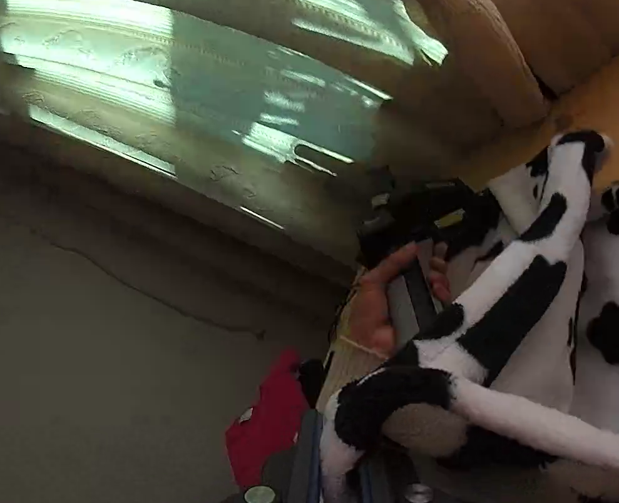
Input: From this vantage point, how far off is the point at [263, 360]?
Output: 1.35 m.
Input: Find which of the point at [25, 213] and the point at [114, 126] lies farther from the camera.
Output: The point at [25, 213].
Input: Need depth of the point at [162, 256] from the camera.
Output: 1.34 m.
Input: What's the range from the camera to the point at [234, 416]?
Output: 1.26 m.
Input: what's the real distance the point at [263, 360] to the point at [25, 213]
Output: 1.15 m.
